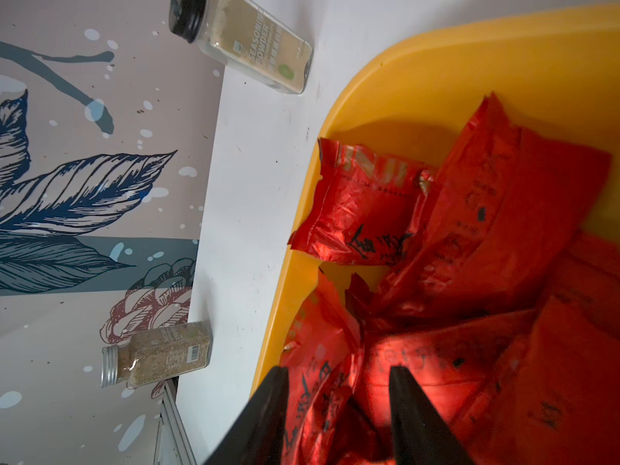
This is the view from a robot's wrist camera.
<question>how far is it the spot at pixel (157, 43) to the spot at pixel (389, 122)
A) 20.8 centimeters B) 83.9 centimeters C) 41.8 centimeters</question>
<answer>C</answer>
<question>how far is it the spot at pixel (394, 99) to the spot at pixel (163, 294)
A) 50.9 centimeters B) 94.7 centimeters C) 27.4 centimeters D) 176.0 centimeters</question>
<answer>A</answer>
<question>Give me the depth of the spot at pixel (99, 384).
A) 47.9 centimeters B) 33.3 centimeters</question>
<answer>A</answer>
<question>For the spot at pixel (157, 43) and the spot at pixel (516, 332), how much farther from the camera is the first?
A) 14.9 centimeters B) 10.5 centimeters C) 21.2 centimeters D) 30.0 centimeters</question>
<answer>D</answer>
